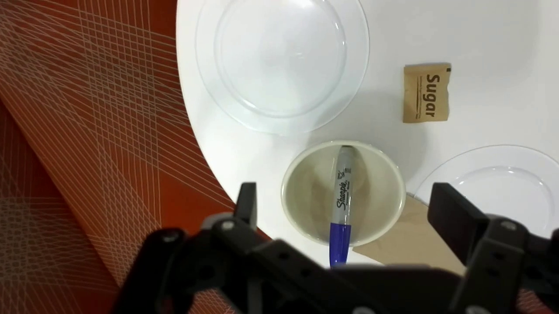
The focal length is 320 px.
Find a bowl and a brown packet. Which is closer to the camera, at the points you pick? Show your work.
Bowl: at (307, 184), depth ~ 38.4 cm
Brown packet: at (426, 76), depth ~ 33.7 cm
Depths: 33.7 < 38.4
Closer to the camera: brown packet
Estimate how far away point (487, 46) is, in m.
0.323
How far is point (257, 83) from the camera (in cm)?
35.7
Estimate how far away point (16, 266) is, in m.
0.641
